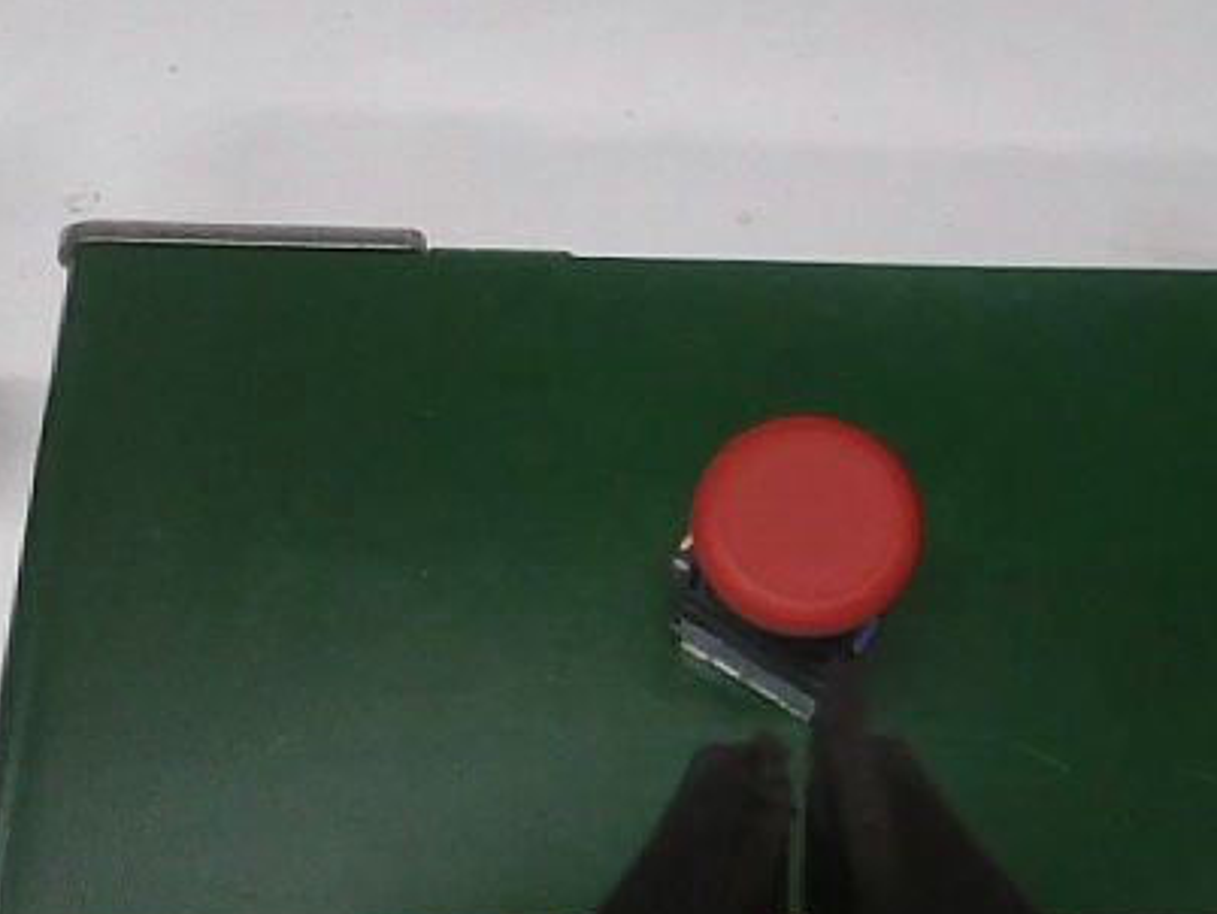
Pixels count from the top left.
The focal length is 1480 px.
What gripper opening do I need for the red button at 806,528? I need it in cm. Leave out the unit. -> 4.1
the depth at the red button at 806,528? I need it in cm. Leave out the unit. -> 26.3
